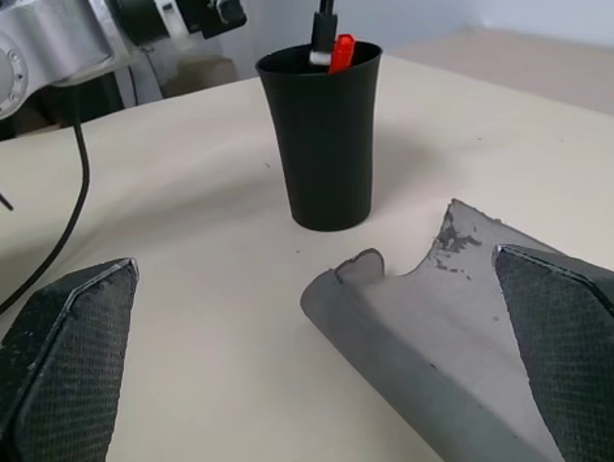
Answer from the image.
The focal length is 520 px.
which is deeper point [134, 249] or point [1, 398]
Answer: point [134, 249]
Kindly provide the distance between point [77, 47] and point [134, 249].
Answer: ~6.1 inches
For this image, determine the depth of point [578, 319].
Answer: ~3.1 inches
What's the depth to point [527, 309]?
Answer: ~3.7 inches
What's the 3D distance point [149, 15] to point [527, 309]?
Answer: ~10.0 inches
